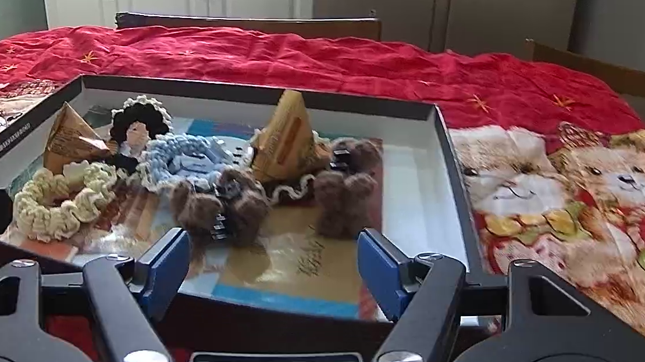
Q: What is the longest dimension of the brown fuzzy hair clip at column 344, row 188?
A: 6 cm
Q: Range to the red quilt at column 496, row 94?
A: 44 cm
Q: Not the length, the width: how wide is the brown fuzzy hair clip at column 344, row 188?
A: 3 cm
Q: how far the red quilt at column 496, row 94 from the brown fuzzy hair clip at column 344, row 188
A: 30 cm
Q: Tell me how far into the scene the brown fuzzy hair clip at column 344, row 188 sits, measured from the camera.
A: 23 cm
